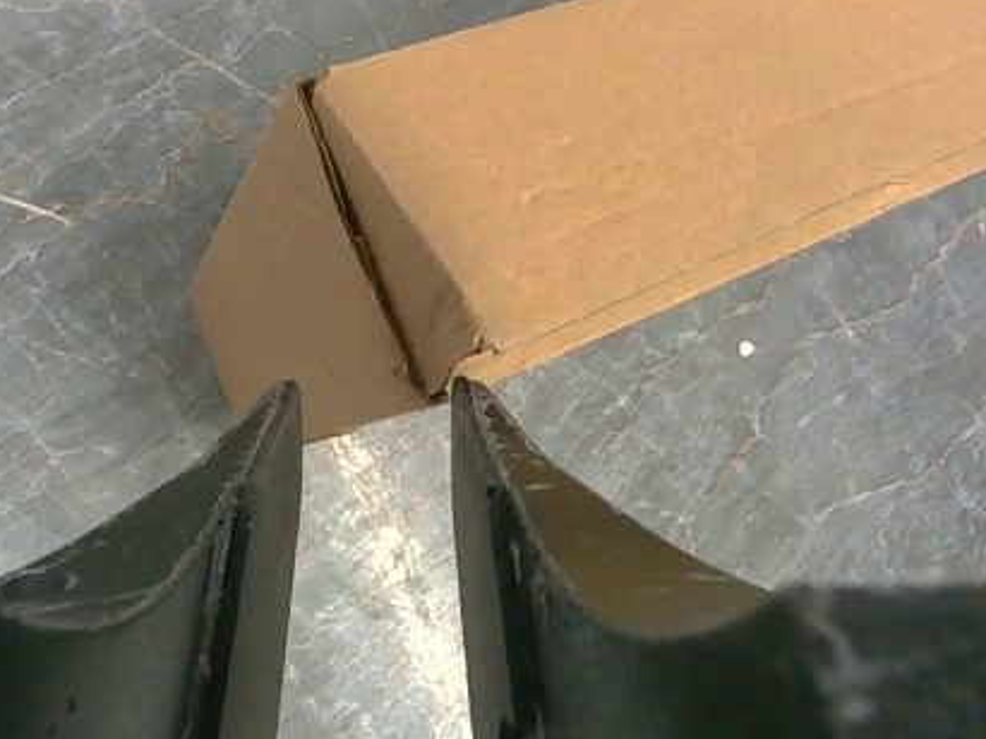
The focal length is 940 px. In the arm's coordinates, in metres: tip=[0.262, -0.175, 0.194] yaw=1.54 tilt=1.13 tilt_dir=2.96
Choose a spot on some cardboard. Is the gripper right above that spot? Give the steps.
Cardboard: pixel (485, 197)
Where the gripper would land: (219, 456)
Offset right in the picture ≈ 0.017 m
Offset up in the picture ≈ 0.034 m
Picture right, in the arm's axes = (cos(yaw), sin(yaw)) = (cos(1.54), sin(1.54)) = (0.031, 1.000)
Picture up, in the arm's axes = (-sin(yaw), cos(yaw)) = (-1.000, 0.031)
Move = offset right × picture right + offset up × picture up = 0.017 × (0.031, 1.000) + 0.034 × (-1.000, 0.031) = (-0.033, 0.018) m
Goal = tip + move = (0.262, -0.175) + (-0.033, 0.018) = (0.229, -0.157) m
Distance to move = √((-0.033)² + 0.018²) = 0.038 m
Lined up (within 0.02 m)? 0.038 ≥ 0.02, so no
